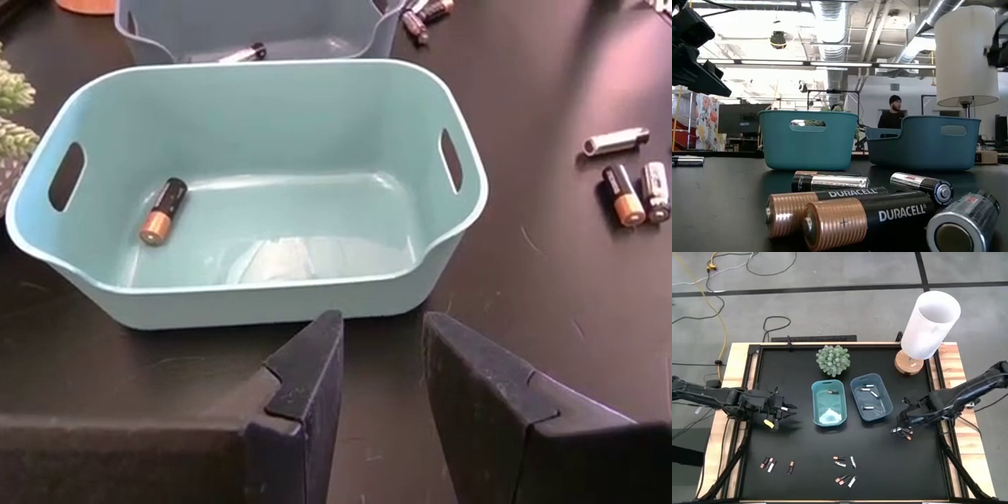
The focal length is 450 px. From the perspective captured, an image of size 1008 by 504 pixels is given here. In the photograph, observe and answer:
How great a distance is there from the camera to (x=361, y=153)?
0.986ft

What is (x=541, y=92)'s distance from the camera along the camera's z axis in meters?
0.40

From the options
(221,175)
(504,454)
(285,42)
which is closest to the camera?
(504,454)

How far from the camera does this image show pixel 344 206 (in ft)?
0.97

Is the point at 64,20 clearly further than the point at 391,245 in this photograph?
Yes

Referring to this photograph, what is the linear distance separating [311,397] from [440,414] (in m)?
0.04

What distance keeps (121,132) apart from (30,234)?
9.6 centimetres

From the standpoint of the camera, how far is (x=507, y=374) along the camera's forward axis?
72mm

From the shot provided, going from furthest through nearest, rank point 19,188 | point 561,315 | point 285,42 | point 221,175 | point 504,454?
point 285,42
point 221,175
point 561,315
point 19,188
point 504,454

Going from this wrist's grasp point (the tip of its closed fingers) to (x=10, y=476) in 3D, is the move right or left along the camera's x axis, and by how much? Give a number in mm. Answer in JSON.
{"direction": "left", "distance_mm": 37}

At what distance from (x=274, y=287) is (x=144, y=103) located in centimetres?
14.2

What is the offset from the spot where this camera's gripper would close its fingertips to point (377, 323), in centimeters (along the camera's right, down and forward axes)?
(1.0, 1.9, 13.4)

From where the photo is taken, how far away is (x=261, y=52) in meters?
0.42

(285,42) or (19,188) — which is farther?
(285,42)

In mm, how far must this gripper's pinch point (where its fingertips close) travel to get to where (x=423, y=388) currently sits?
123

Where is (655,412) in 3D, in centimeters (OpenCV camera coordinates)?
(14.9, 7.5, 20.6)

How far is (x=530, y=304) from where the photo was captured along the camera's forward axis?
9.71 inches

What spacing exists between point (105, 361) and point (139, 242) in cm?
7.5

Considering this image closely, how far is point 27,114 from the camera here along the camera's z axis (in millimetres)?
373

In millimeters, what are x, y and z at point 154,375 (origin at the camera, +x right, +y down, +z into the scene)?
(-90, 61, 225)

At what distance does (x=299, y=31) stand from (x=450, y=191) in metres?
0.28

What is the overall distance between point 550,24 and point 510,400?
1.798 feet

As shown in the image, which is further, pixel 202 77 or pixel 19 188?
pixel 202 77

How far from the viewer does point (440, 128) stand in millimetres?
247

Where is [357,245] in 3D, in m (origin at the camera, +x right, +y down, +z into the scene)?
(0.013, -0.004, 0.273)

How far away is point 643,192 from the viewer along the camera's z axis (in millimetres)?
303

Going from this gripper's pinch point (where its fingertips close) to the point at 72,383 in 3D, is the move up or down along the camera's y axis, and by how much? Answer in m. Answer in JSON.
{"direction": "down", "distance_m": 0.044}
